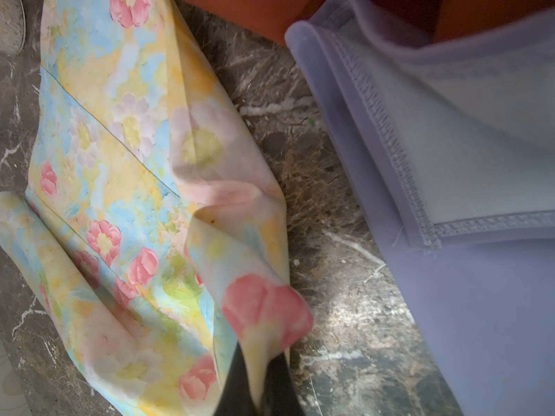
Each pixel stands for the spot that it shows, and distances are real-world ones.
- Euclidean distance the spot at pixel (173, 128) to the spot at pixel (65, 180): 17.9cm
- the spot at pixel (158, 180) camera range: 17.6cm
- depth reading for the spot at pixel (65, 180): 22.2cm
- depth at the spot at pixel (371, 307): 14.1cm
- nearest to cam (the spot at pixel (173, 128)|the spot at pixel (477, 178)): The spot at pixel (477, 178)
